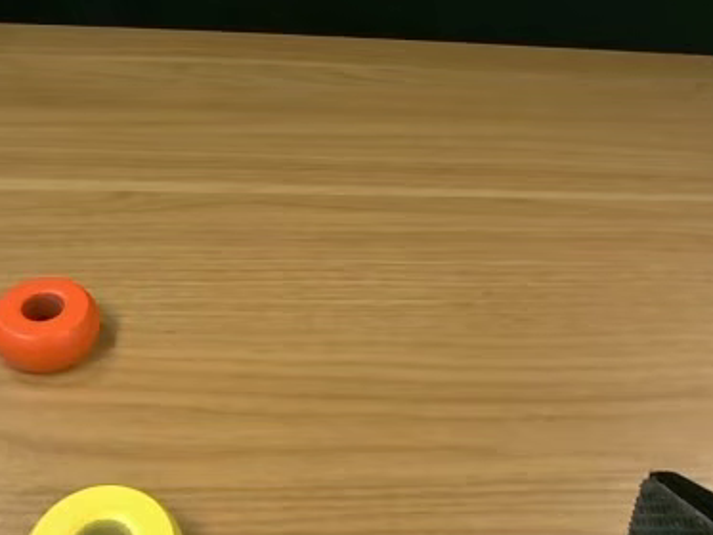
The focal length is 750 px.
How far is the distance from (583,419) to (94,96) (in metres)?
0.355

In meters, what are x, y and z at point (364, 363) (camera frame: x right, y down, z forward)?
(0.003, 0.041, 0.318)

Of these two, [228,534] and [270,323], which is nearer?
[228,534]

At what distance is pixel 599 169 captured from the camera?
484mm

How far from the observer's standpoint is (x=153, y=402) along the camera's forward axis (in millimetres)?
284

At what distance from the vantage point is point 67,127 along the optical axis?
0.440 m

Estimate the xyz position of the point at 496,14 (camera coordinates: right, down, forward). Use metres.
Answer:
(0.132, -0.243, 0.720)

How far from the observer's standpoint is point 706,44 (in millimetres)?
758

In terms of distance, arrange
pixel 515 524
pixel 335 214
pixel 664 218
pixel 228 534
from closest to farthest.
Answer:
pixel 228 534
pixel 515 524
pixel 335 214
pixel 664 218

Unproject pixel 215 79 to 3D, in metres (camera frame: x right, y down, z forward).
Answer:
(-0.101, -0.134, 0.518)

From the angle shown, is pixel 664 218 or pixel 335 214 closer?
pixel 335 214

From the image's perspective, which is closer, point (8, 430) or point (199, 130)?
point (8, 430)

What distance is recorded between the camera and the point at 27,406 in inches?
10.72

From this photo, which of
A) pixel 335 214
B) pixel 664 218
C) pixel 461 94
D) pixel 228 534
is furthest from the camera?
pixel 461 94

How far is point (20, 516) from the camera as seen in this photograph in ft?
0.779

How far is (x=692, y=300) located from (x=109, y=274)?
0.934ft

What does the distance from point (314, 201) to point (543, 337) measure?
0.142 metres

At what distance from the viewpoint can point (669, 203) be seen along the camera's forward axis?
18.17 inches

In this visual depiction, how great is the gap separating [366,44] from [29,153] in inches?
11.66

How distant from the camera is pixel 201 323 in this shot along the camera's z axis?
322 mm

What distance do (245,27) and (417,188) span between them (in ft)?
1.168

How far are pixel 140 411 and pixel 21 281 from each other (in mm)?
98

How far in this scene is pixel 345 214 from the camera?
405 millimetres
